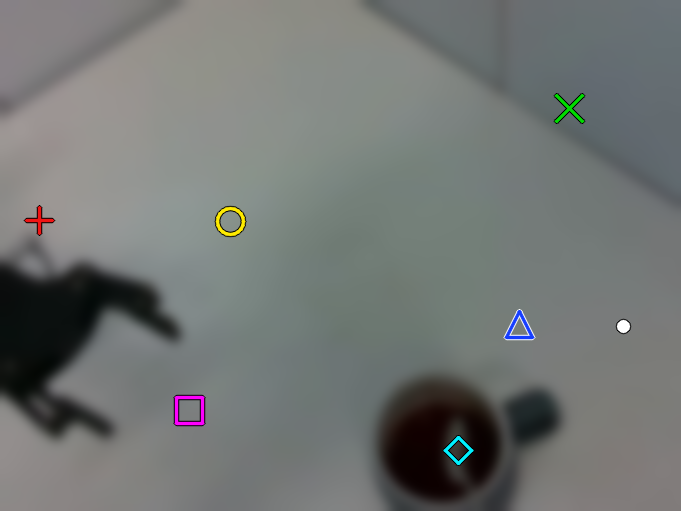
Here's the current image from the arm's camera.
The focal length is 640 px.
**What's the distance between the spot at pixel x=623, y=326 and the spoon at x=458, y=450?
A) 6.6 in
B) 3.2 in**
A

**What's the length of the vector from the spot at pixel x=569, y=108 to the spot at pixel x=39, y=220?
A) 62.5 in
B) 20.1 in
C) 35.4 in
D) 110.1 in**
B

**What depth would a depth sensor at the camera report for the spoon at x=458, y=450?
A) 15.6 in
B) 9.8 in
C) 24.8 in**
A

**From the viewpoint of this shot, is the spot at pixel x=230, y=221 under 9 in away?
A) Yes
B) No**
B

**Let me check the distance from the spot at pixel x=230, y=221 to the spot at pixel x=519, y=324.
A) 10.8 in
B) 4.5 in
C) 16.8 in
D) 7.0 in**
A

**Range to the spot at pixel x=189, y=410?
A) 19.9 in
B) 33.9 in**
A

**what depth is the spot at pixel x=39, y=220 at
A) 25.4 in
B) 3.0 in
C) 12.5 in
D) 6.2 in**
A

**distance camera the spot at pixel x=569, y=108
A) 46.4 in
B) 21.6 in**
B

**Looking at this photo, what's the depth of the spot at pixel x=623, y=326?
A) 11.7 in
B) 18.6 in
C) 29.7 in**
B

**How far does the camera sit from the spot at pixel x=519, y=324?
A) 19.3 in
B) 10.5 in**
A

